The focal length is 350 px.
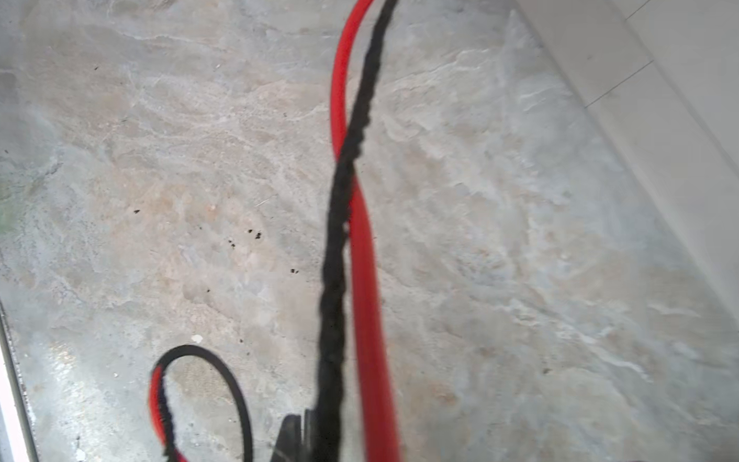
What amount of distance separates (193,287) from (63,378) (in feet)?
0.38

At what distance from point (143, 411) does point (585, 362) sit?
1.437 feet

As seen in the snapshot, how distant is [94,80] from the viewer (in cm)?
30.6

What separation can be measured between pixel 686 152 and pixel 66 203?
711mm

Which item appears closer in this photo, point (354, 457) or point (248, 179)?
point (354, 457)

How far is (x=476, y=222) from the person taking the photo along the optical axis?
1.414 ft

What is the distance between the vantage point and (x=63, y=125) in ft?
0.93

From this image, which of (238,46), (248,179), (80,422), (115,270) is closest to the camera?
(80,422)

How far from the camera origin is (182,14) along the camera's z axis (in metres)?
0.37

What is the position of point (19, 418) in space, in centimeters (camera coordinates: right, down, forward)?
(-25.6, 12.9, 21.3)

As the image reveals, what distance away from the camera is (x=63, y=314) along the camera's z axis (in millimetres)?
243

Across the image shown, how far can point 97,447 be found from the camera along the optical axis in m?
0.23

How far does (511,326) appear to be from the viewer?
405 mm

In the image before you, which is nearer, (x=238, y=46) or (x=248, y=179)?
(x=248, y=179)

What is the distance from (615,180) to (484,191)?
20.6 cm

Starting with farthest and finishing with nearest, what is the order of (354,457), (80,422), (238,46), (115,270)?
(238,46) → (354,457) → (115,270) → (80,422)

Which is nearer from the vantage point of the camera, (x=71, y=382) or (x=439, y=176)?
(x=71, y=382)

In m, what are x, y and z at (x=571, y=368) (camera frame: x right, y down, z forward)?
(0.204, 0.135, 0.417)

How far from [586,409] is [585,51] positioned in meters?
0.45

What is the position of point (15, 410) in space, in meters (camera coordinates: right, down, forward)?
(-0.258, 0.124, 0.212)

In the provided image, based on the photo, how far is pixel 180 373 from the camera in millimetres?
266

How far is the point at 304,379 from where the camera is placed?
12.00 inches

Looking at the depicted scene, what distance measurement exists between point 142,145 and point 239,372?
22.1 cm
